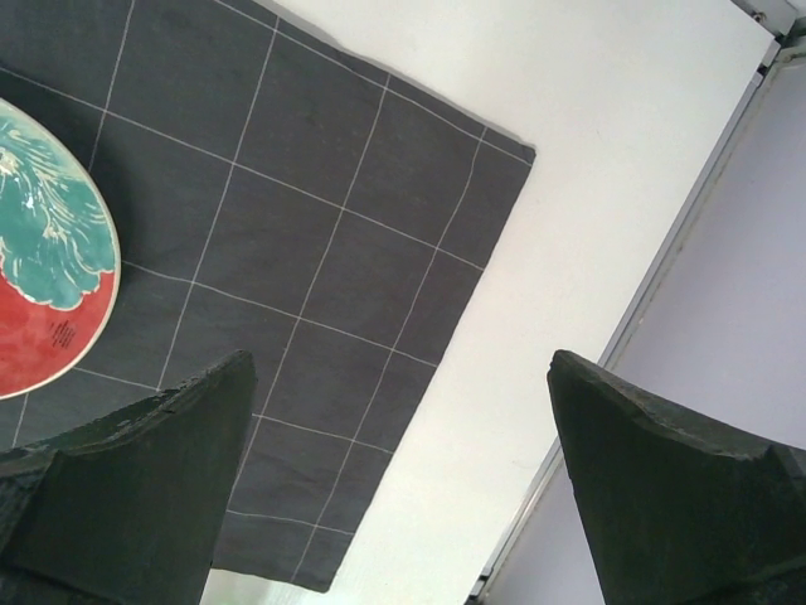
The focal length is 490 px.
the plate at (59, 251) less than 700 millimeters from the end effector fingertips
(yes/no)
yes
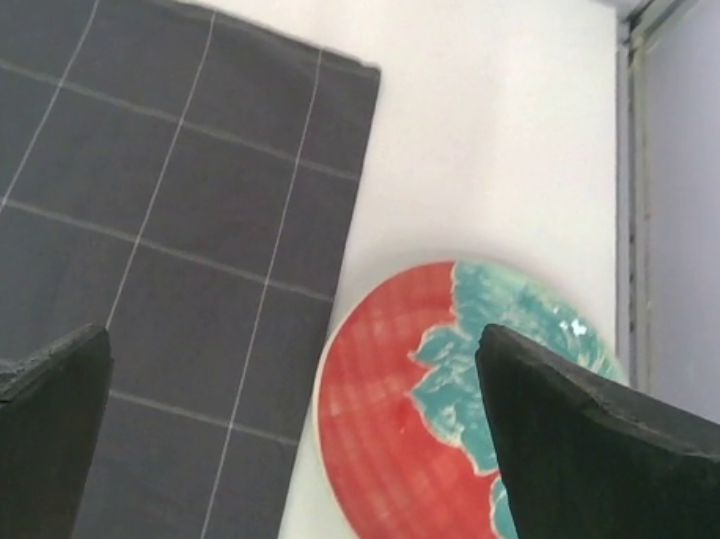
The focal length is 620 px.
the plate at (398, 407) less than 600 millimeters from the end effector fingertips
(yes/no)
yes
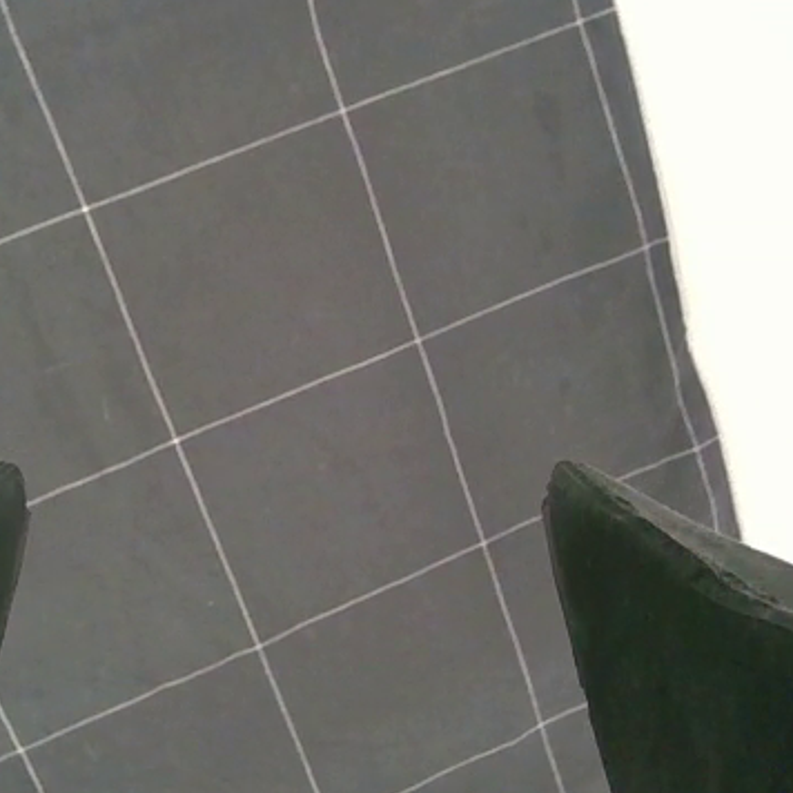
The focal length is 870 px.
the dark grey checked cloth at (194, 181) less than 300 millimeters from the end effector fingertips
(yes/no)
yes
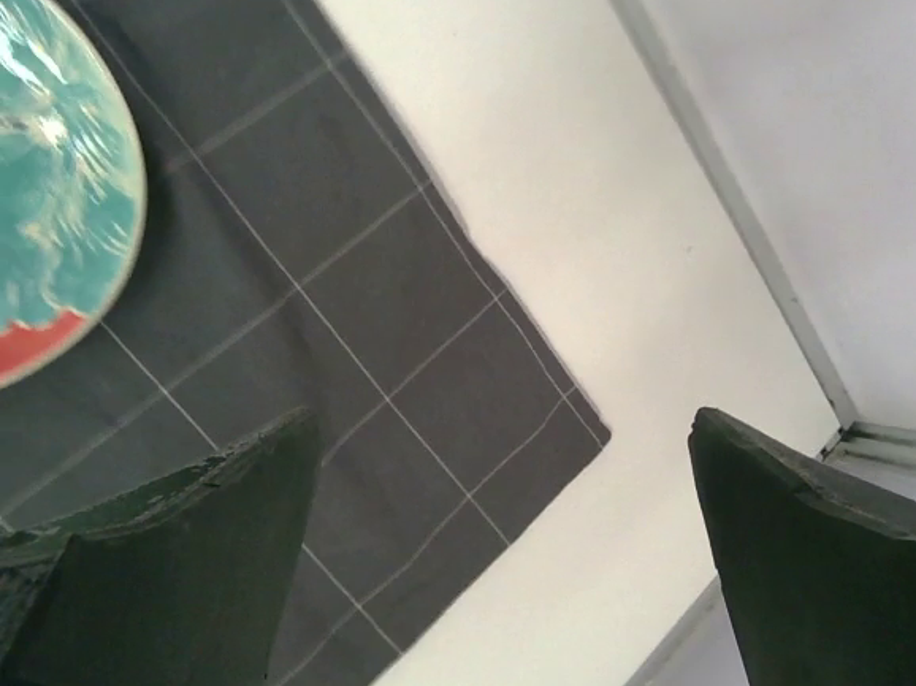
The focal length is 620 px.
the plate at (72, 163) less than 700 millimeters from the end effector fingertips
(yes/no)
yes
